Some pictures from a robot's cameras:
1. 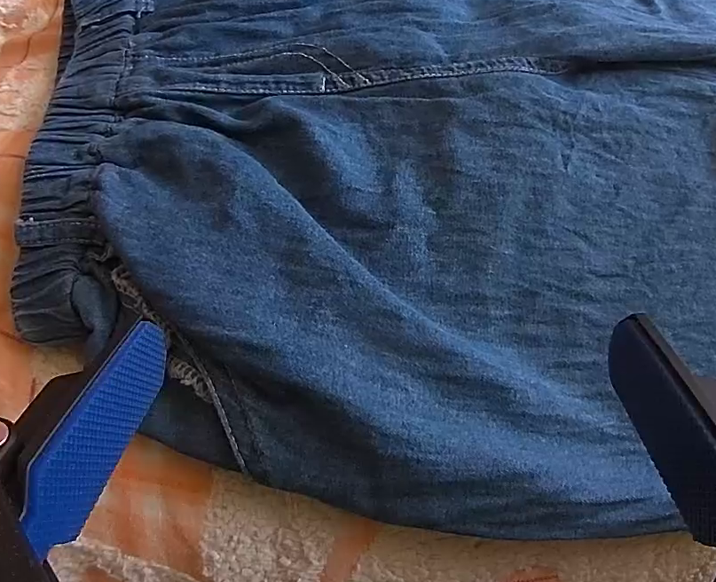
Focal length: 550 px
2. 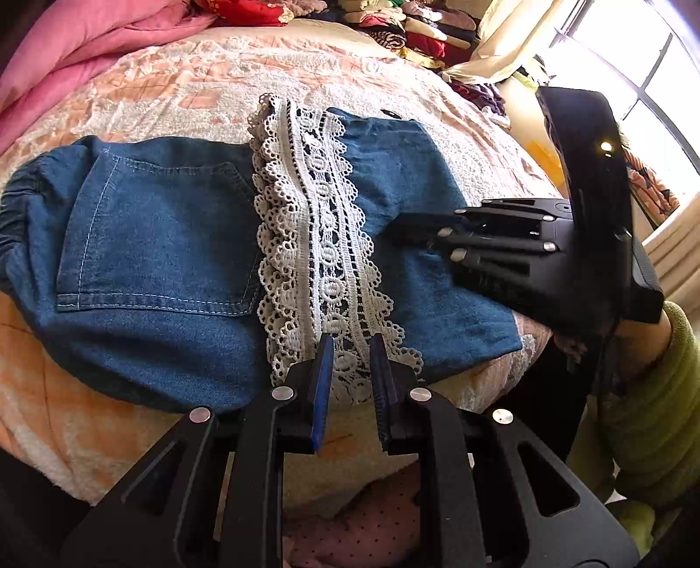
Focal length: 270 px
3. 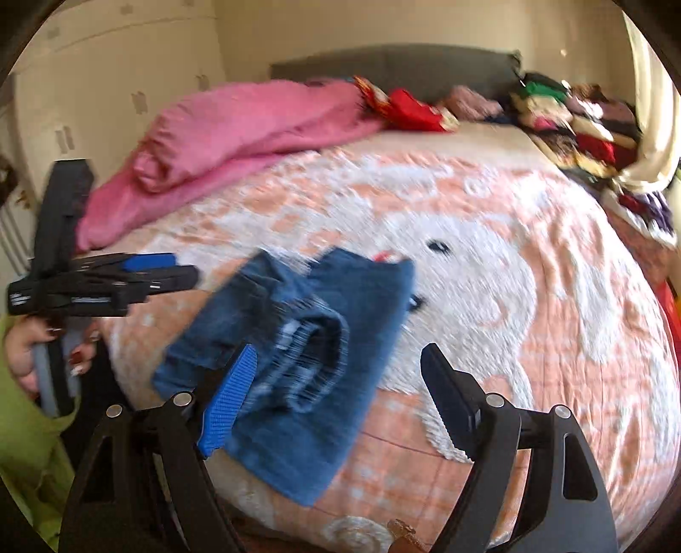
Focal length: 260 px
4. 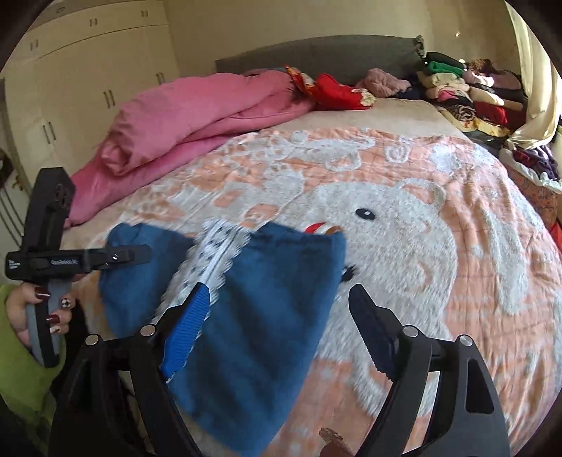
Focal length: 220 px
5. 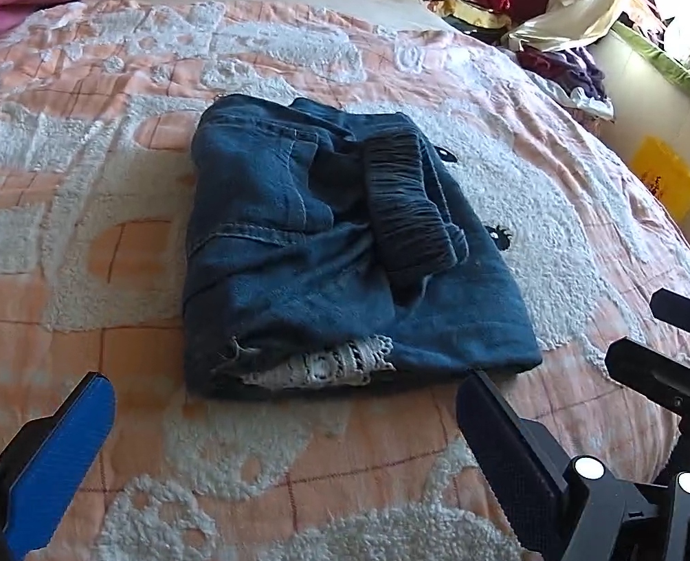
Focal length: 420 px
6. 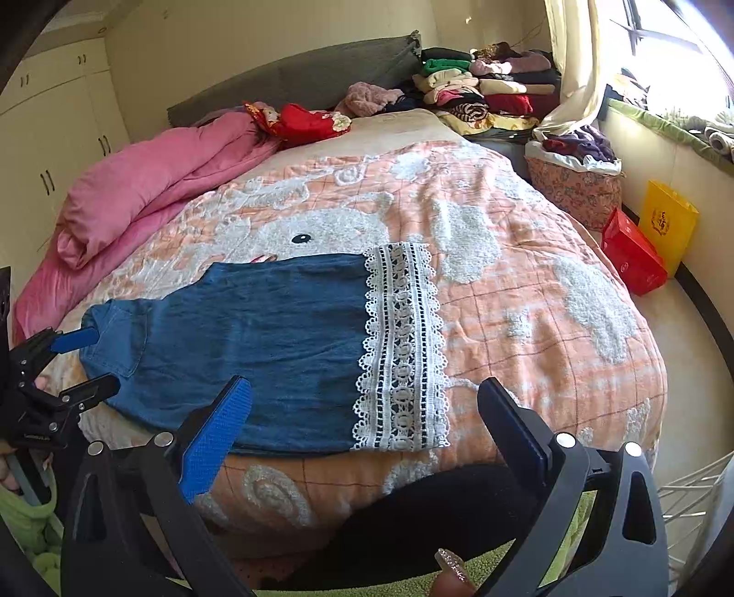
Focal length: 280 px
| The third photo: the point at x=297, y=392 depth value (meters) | 0.192 |
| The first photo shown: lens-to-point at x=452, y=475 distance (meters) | 0.152 |
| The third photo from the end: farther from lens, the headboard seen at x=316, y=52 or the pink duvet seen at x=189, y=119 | headboard |
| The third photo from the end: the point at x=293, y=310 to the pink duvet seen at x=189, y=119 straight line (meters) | 0.602 |
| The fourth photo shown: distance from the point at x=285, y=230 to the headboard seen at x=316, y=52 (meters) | 2.053 |
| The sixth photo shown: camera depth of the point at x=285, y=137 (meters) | 1.026 |
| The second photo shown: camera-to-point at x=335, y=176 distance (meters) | 0.161 |
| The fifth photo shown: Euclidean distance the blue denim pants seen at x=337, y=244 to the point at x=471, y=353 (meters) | 0.088 |
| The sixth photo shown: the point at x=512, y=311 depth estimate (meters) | 0.242 |
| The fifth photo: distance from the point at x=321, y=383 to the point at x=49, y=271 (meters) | 0.152 |
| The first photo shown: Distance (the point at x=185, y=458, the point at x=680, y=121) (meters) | 0.242 |
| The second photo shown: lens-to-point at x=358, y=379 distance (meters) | 0.126 |
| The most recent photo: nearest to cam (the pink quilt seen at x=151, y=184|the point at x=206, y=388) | point at x=206, y=388 |
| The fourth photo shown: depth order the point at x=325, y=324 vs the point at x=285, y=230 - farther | point at x=285, y=230 |
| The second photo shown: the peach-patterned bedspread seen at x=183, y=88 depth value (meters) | 0.215 |
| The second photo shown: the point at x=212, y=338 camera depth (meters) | 0.102 |
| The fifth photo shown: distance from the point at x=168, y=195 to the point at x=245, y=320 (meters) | 0.139 |
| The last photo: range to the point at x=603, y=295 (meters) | 0.227 |
